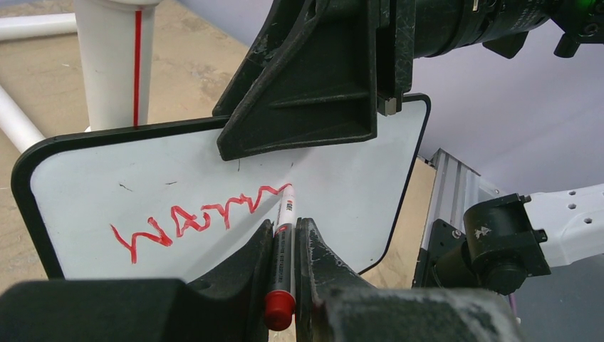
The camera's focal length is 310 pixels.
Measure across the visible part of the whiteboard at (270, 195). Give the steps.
Physical span ≈ 29.7 cm
Edges: (25, 221), (407, 182)
Span in the image = √((407 − 25)² + (221 − 182)²) = 384 px
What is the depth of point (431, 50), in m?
0.164
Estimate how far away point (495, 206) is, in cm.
34.3
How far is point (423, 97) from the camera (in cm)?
27.3
